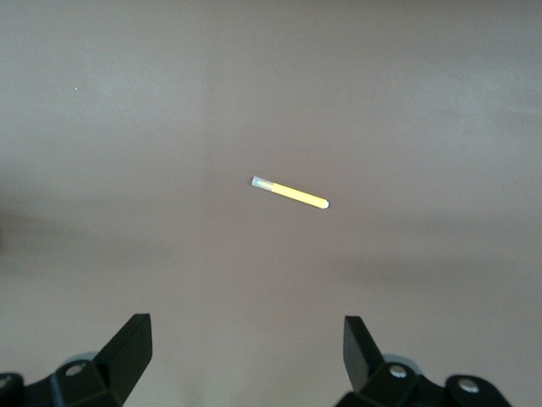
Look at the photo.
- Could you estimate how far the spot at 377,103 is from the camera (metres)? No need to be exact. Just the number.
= 0.51
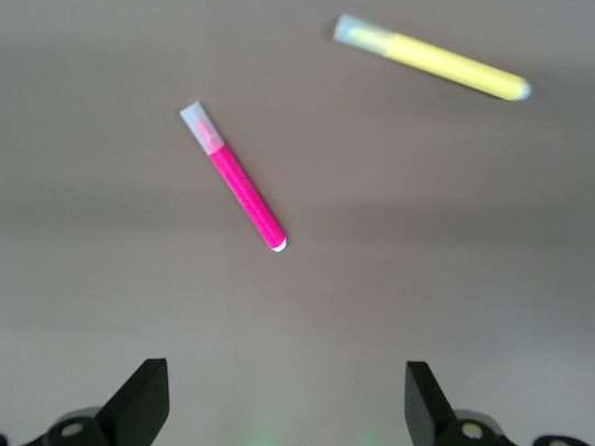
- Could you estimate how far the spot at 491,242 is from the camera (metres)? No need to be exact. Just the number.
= 0.34
